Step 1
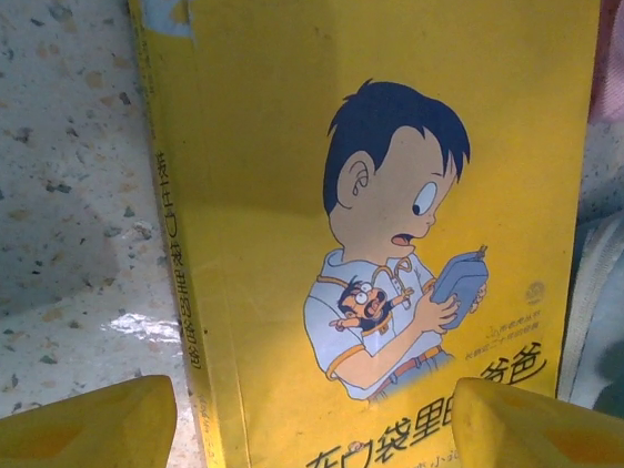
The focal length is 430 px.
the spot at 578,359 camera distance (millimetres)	185
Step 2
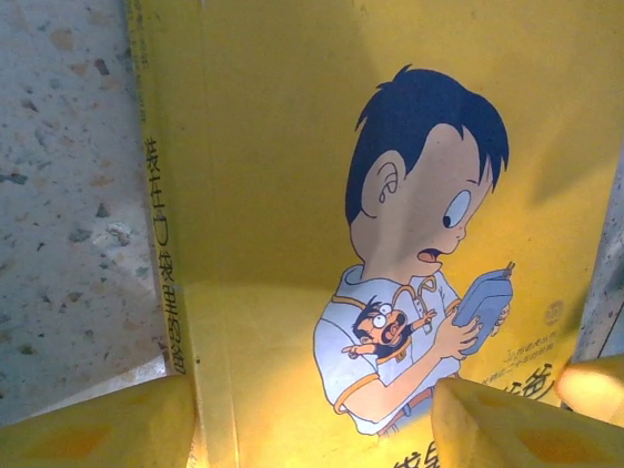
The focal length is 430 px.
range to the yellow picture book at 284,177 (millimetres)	89
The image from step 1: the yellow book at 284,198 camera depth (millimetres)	114
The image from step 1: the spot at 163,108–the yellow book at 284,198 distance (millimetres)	37
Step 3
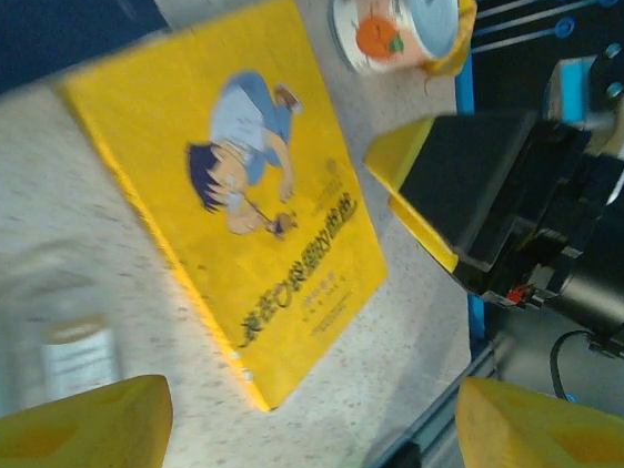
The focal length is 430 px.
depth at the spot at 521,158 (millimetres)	167
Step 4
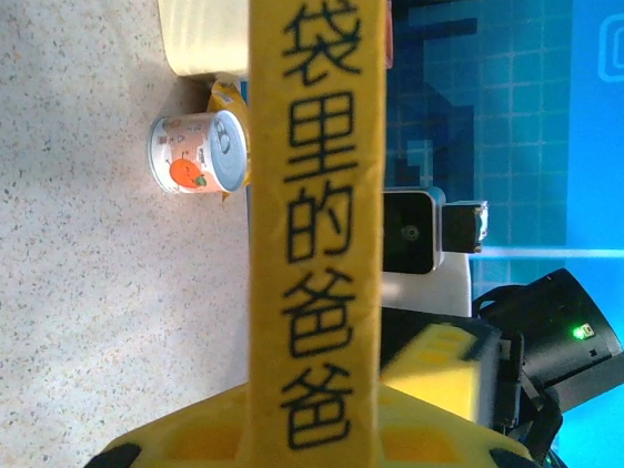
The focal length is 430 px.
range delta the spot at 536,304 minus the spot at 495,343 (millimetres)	82
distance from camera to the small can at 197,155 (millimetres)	372
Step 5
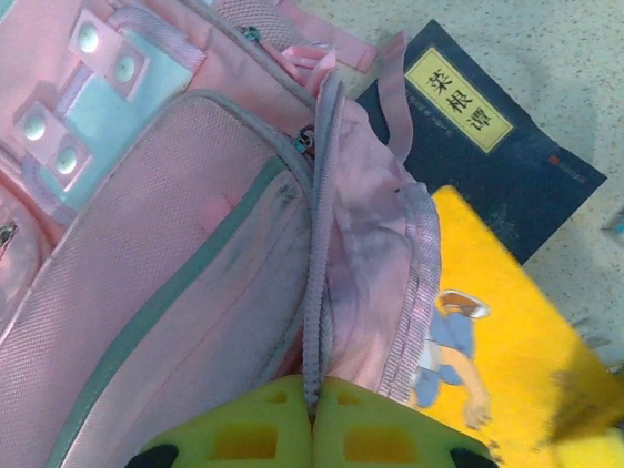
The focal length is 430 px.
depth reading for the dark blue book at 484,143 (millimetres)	344
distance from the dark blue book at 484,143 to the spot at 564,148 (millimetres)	72
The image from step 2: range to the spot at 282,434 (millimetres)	109
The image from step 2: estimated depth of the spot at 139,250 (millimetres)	91
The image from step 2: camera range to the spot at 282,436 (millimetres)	109
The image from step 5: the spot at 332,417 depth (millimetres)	71
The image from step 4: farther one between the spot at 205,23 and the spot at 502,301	spot at 205,23
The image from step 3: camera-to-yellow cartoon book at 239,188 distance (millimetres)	237
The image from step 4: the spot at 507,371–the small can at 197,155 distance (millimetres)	290
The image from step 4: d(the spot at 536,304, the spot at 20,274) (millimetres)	311
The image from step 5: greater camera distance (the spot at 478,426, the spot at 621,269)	spot at 621,269
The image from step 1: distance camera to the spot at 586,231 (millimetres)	184
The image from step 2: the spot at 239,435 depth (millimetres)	102
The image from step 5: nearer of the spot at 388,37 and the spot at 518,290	spot at 518,290
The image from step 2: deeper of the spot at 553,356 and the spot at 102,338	spot at 553,356
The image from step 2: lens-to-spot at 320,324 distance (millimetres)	105
